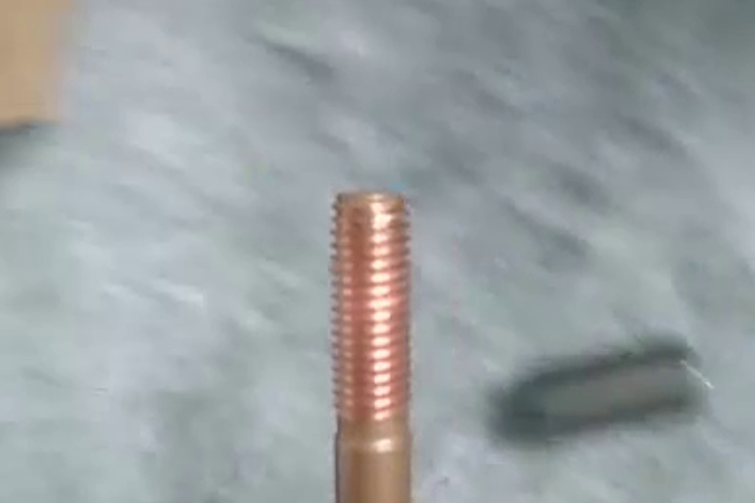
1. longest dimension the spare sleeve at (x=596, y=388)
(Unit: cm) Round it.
About 5 centimetres, I think.
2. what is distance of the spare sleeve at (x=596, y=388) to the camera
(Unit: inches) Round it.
Estimated at 8 inches.
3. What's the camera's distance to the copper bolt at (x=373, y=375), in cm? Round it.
10 centimetres, roughly.
